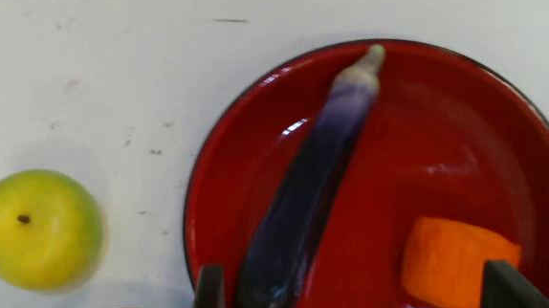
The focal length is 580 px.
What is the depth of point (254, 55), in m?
0.46
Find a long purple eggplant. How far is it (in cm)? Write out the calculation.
Location: (305, 202)
Opposite edges: (285, 173), (335, 192)
Span in pixels = √((335 - 285)² + (192 - 173)²) = 53 px
Real span ≈ 3.7 cm
Distance = focal length · real span / span in pixels = 580 · 3.7 / 53 = 40.5 cm
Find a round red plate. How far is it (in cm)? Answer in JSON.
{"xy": [472, 112], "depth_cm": 39.1}
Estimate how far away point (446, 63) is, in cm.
38.1
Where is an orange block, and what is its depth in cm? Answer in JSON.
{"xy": [458, 266], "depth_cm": 32.0}
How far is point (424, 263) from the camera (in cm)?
33.1
